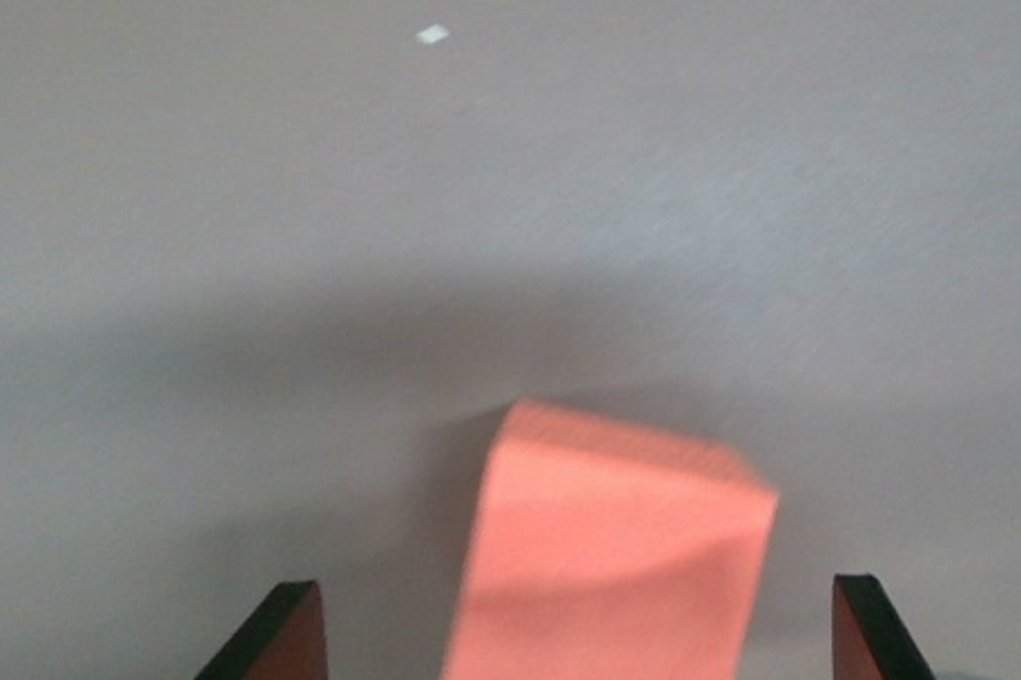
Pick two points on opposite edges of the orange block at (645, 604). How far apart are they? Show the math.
Physical size ≈ 6.1 cm
Edges: (466, 564), (744, 626)
Size in the image = √((744 − 466)² + (626 − 564)²) = 285 px
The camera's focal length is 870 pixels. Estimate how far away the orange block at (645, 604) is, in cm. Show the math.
Depth = focal length × physical size ÷ size in the image = 870 × 6.1 ÷ 285 = 18.6 cm
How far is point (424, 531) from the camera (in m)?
0.232
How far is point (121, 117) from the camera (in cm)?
22.5
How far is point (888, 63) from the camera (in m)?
0.246
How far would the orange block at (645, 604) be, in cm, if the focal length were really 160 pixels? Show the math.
Depth = focal length × physical size ÷ size in the image = 160 × 6.1 ÷ 285 = 3.4 cm
